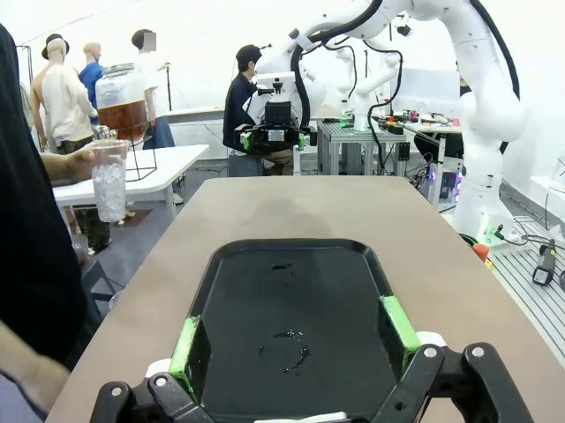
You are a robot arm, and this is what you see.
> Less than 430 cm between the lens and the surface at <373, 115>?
yep
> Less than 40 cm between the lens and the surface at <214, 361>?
yep
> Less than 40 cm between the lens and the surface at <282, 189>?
nope
